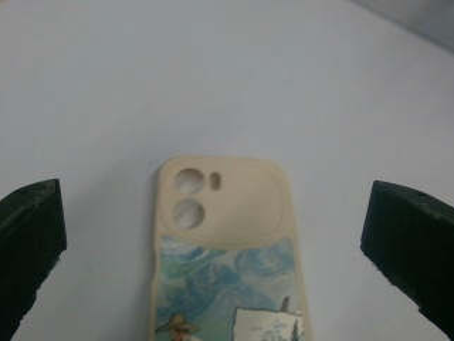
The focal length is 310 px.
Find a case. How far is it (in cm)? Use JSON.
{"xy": [226, 249], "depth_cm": 17.2}
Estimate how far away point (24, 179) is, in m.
0.20
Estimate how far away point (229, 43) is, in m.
0.27
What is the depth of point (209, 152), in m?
0.22
